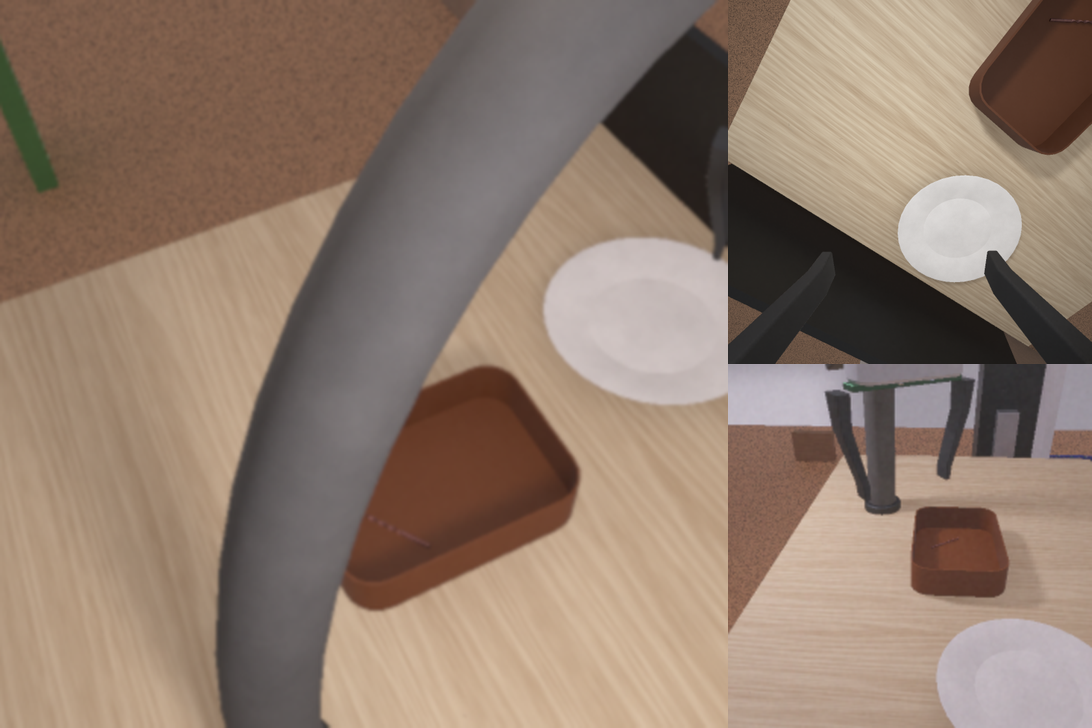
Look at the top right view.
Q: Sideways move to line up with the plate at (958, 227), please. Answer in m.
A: right: 0.098
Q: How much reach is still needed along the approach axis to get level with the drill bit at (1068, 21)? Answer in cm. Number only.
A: 25.3
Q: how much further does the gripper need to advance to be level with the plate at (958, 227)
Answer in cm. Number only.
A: 25.5
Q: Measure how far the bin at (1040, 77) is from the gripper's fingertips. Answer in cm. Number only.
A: 35.4
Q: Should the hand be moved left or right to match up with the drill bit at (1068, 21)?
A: right
